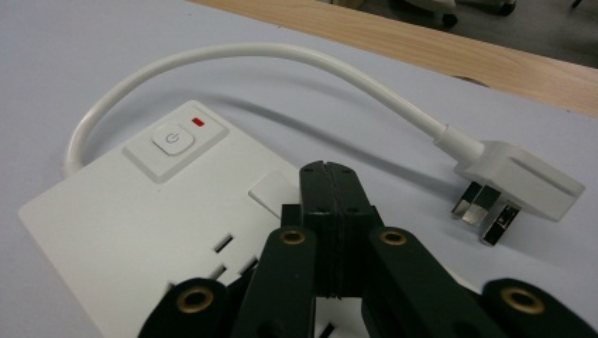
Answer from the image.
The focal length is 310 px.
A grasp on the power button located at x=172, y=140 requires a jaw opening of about 1.2cm.
